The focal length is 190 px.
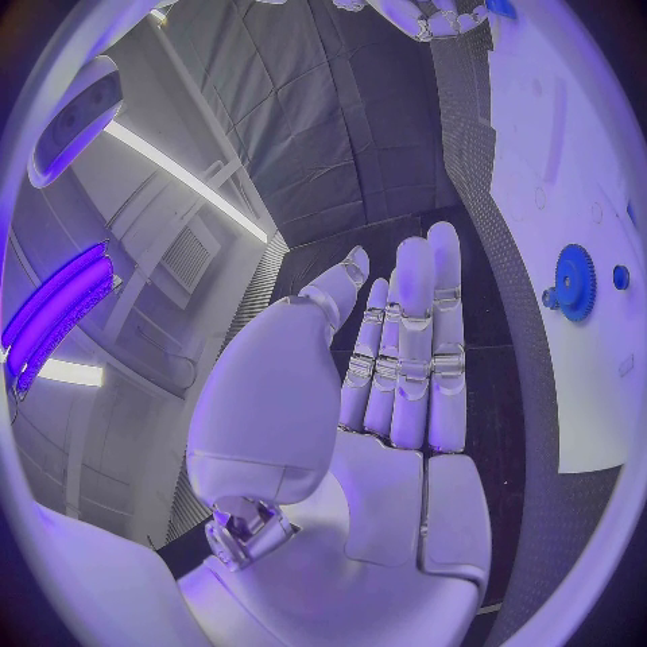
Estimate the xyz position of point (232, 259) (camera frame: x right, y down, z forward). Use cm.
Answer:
(-112.8, -63.5, 196.4)

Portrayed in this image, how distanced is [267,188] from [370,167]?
2.204 feet

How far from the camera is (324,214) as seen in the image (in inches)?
45.58

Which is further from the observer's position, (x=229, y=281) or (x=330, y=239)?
(x=229, y=281)

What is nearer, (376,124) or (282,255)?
(376,124)

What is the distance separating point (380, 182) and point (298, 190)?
0.523 meters

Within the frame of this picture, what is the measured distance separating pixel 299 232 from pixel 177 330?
1324 millimetres

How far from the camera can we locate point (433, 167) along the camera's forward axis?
81.3 centimetres

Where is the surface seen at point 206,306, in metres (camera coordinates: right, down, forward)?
(-1.238, -0.156, 1.645)

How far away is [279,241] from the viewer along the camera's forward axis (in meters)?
1.552

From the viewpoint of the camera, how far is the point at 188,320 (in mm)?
1461

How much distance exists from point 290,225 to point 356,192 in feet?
1.677

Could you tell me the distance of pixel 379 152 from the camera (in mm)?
834

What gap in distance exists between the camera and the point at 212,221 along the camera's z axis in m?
1.733

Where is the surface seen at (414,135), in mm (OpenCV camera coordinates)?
(481, -831, 721)

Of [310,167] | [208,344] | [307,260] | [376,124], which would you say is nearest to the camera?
[376,124]

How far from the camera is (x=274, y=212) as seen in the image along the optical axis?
1177 mm

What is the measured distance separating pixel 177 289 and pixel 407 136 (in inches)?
81.18

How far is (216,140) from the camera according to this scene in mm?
1589

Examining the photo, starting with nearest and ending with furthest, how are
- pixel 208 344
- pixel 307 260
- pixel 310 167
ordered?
pixel 310 167 < pixel 307 260 < pixel 208 344

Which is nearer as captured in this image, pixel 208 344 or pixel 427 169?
pixel 427 169

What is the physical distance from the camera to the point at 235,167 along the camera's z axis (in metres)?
1.563

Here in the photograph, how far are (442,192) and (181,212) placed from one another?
2.124 m
